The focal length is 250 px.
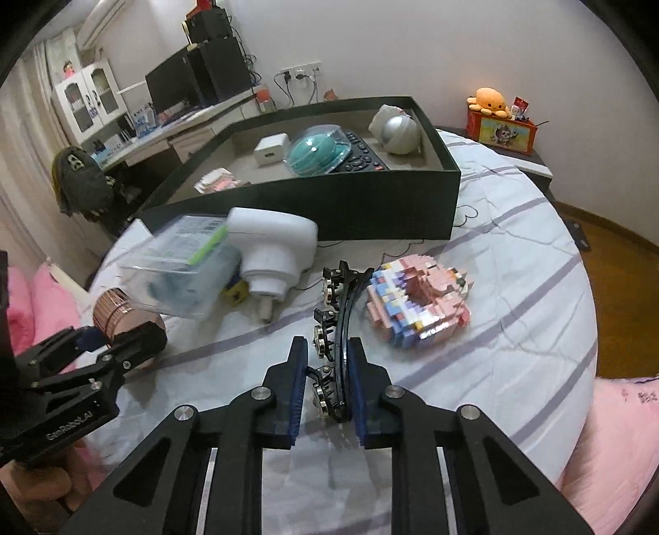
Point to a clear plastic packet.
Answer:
[186, 267]

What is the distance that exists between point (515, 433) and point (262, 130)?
17.27 inches

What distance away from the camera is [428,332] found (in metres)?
0.115

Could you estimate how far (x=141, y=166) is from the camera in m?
1.362

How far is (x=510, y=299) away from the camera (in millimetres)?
128

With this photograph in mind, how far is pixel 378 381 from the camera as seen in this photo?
3.32 inches

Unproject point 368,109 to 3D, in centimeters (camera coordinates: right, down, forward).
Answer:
(5.9, -23.6, 28.5)

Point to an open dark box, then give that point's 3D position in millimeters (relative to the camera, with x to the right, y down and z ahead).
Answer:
(329, 205), at (3, -51, 163)

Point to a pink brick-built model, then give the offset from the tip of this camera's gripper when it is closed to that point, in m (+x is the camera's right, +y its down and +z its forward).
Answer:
(417,304), offset (0.045, -0.026, -0.009)

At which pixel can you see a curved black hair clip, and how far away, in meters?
(336, 329), 0.125 meters

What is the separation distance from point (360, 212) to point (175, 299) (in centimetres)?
12.6

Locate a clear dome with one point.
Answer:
(315, 152)

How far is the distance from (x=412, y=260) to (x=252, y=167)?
0.872 feet

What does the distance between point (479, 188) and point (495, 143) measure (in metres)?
1.047

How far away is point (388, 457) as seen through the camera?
0.094 m

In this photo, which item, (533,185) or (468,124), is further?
(468,124)

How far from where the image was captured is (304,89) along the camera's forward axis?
109.8cm

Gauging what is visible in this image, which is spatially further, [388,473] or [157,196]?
[157,196]

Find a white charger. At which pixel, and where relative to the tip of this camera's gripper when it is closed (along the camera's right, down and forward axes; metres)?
(270, 150), offset (-0.071, -0.206, 0.159)

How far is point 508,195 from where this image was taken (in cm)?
18.4

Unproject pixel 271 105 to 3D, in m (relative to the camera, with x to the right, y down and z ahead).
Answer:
(-0.297, -0.987, 1.141)

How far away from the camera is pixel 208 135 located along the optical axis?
3.018 ft

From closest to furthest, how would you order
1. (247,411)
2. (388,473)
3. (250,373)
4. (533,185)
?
(247,411) < (388,473) < (250,373) < (533,185)
